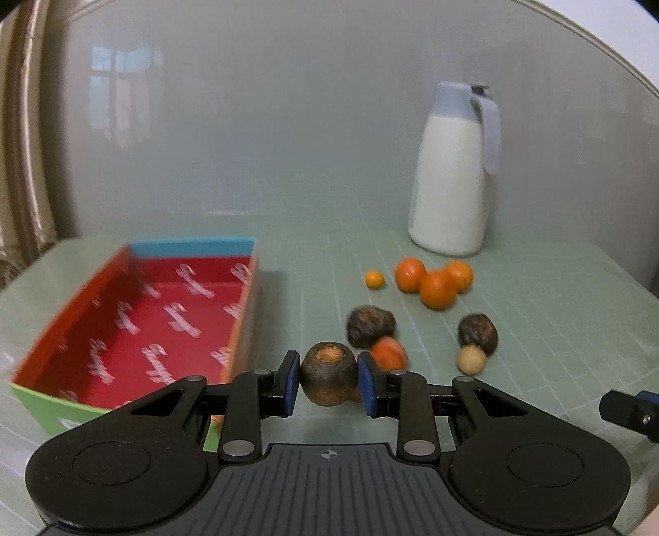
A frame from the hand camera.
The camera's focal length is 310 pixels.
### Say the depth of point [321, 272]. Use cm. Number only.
38.6

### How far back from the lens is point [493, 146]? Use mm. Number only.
320

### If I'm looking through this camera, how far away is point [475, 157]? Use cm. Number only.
36.3

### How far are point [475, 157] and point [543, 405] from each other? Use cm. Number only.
32.3

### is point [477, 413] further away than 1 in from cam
Yes.

